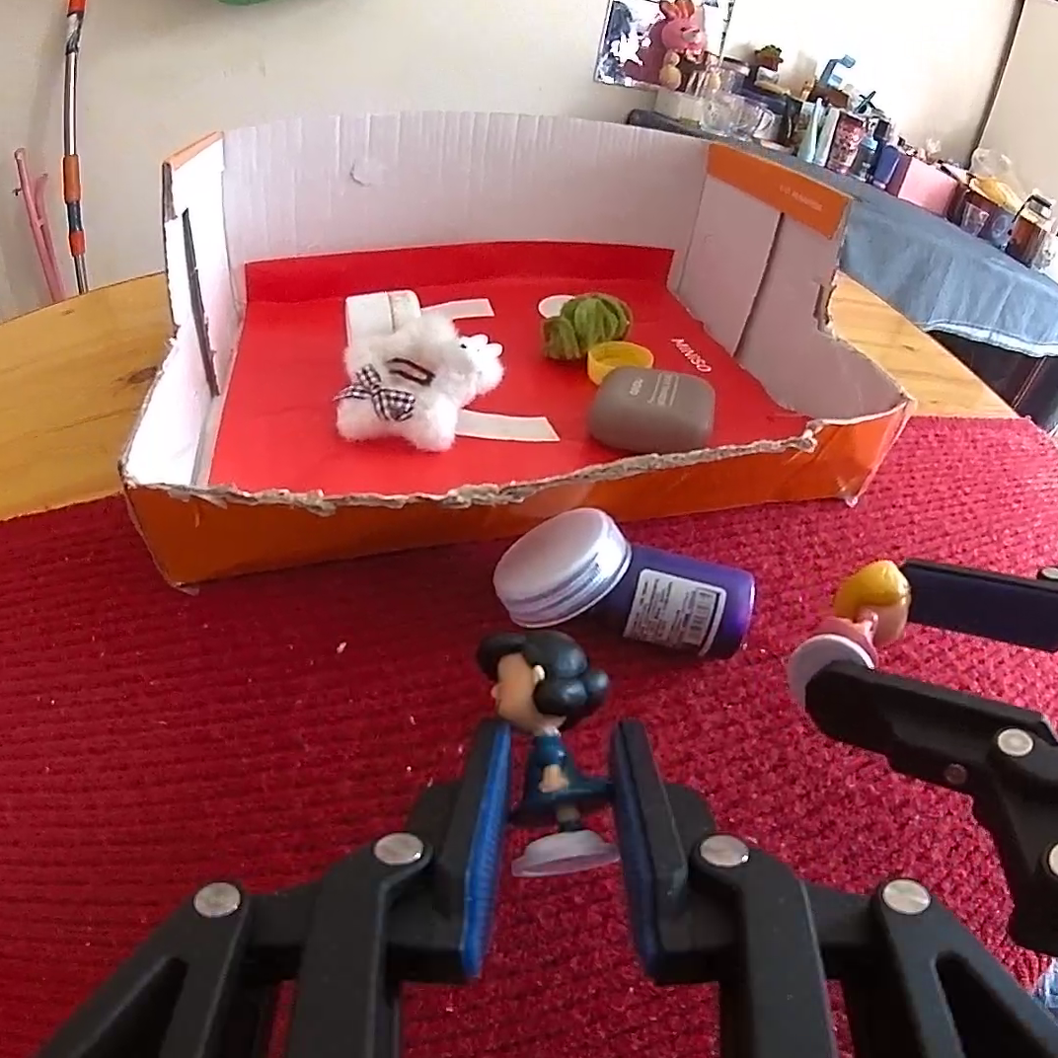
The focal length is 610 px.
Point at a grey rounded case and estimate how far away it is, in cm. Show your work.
Position in the image: (649, 407)
Opposite edges: (588, 411), (715, 411)
Span in the image = 715 - 588 = 127 px
Physical span ~ 5.0 cm
Distance = focal length * physical span / span in the image = 610 * 5.0 / 127 = 24.0 cm
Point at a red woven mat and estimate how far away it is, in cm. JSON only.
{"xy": [66, 739], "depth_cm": 13.0}
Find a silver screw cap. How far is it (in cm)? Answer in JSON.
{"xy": [563, 569], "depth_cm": 16.4}
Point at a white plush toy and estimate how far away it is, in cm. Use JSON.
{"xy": [411, 384], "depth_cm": 21.5}
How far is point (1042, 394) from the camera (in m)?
1.244
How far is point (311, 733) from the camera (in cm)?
14.8
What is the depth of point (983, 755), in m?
0.088
